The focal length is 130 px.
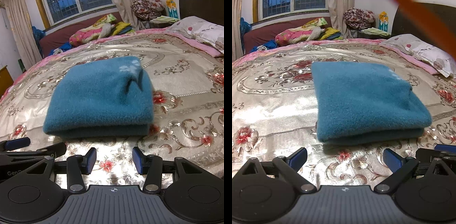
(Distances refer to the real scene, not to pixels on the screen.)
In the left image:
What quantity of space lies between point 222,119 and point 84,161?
276 mm

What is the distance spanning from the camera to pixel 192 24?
1.893 feet

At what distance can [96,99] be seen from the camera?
23.1cm

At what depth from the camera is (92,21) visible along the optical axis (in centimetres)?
178.0

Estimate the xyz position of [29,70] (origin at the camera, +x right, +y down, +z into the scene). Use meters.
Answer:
(-0.873, -0.444, 1.109)

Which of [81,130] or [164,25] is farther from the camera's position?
[164,25]

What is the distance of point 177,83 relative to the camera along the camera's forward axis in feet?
1.02

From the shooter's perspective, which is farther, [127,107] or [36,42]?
[36,42]

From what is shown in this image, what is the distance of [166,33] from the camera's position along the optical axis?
81.9 centimetres

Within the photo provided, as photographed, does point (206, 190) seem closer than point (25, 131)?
Yes

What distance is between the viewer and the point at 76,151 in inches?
8.98

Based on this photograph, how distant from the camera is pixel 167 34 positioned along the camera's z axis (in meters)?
0.81

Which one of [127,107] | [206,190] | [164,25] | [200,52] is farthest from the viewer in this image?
[164,25]

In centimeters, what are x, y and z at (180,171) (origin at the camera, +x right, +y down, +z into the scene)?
(4.1, 3.5, 6.3)

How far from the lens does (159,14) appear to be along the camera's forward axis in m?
1.49

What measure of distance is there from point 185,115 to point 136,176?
154mm

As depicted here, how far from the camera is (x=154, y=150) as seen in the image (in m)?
0.19

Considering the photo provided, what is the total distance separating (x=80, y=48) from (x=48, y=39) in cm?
142.2

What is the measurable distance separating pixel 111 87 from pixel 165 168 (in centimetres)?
18.2

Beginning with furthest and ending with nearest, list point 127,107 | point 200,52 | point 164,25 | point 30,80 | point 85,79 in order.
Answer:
point 164,25
point 30,80
point 200,52
point 85,79
point 127,107

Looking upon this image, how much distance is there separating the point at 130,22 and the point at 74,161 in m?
2.31

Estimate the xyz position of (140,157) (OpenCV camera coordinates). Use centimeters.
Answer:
(2.2, 3.5, 9.4)

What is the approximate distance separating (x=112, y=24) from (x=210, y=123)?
2.01 m
